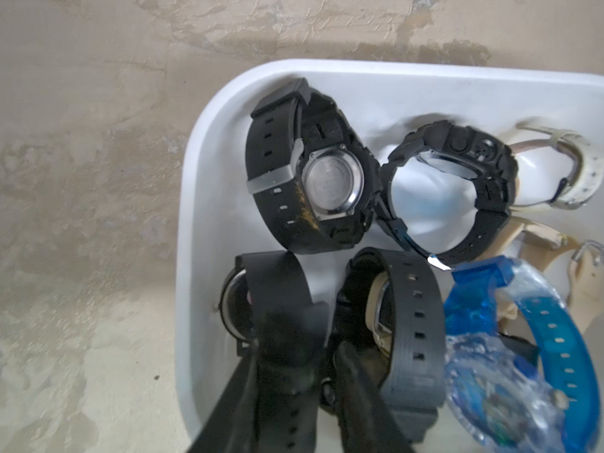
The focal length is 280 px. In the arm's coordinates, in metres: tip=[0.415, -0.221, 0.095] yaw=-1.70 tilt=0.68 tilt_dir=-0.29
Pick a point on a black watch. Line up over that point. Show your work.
Black watch: pixel (446, 145)
Spot straight below the gripper: (285, 313)
Offset right in the image ≈ 0.081 m
Offset up in the image ≈ 0.084 m
Image right, in the arm's axes = (cos(yaw), sin(yaw)) = (cos(-1.70), sin(-1.70)) = (-0.129, -0.992)
Image up, in the arm's axes = (-sin(yaw), cos(yaw)) = (0.992, -0.129)
Move = offset right * image right + offset up * image up = 0.081 * (-0.129, -0.992) + 0.084 * (0.992, -0.129) = (0.073, -0.091) m
New position = tip + move = (0.415, -0.221) + (0.073, -0.091) = (0.488, -0.312) m
Length of the move = sqrt(0.073^2 + (-0.091)^2) = 0.117 m
Lined up before the move (within 0.02 m)? 0.117 >= 0.02, so no
